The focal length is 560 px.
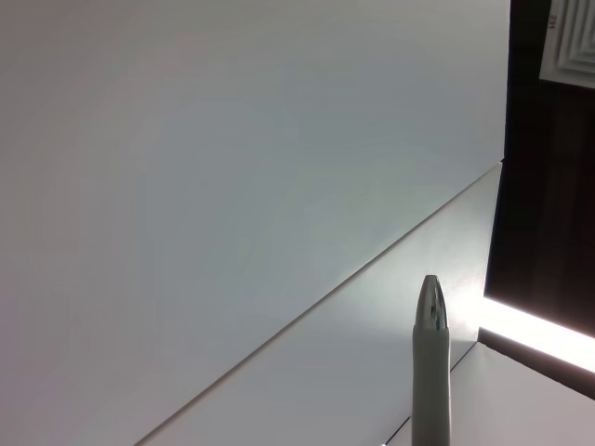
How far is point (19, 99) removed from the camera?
355 millimetres

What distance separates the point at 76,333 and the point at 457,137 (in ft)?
1.886

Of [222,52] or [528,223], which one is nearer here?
[222,52]

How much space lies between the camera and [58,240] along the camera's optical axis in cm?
39.9

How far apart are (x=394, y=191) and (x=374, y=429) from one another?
408 millimetres

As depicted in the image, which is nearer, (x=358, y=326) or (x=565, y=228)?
(x=358, y=326)

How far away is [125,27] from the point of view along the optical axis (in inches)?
15.26

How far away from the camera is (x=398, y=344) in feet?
2.831

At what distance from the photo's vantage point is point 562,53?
2.546 m

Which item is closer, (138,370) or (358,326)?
(138,370)

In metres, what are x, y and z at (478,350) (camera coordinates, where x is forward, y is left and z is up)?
(1.132, -0.371, -0.249)

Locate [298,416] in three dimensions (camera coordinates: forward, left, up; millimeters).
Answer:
(705, -10, -237)

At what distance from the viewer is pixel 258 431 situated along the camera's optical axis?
0.649 m

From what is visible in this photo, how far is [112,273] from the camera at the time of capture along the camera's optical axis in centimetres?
43.8

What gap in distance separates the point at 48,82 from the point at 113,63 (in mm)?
46

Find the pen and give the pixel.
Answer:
(430, 371)

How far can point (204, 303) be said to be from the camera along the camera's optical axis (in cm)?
51.8

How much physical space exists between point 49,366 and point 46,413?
4.0 centimetres
